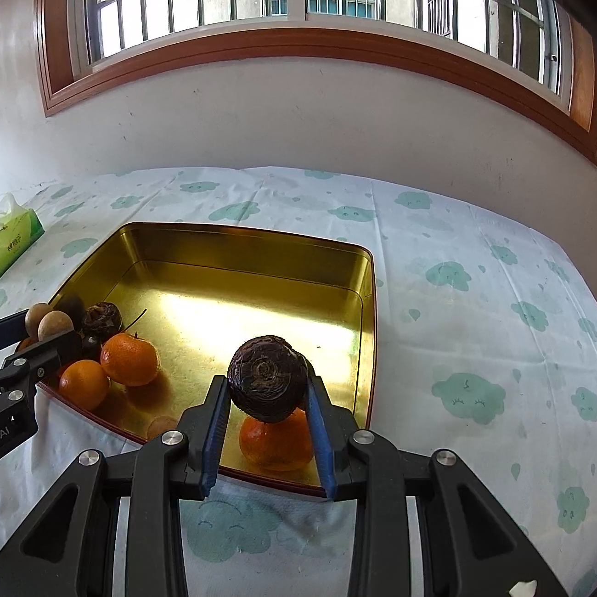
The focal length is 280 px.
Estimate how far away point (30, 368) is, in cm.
9.9
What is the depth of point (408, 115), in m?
0.398
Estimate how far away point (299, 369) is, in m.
0.114
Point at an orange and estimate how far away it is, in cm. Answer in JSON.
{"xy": [129, 359], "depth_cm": 16.3}
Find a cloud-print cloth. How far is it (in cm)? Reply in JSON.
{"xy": [501, 365], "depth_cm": 18.2}
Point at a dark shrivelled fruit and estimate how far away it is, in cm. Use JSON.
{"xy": [267, 374], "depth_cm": 11.2}
